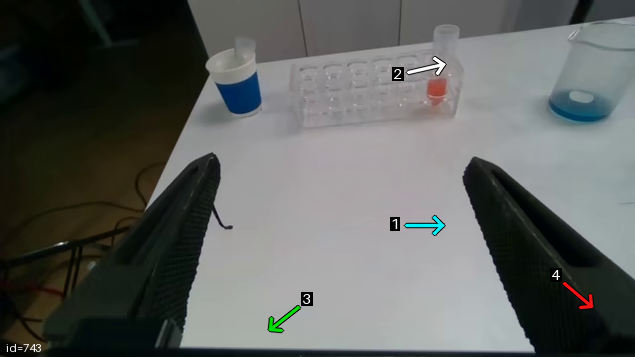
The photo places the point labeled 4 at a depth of six centimetres.
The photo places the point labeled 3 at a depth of thirty centimetres.
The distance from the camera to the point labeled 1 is thirty-five centimetres.
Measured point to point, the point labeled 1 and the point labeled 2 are twenty-three centimetres apart.
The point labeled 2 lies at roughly forty-four centimetres from the camera.
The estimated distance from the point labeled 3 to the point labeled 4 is twenty-eight centimetres.
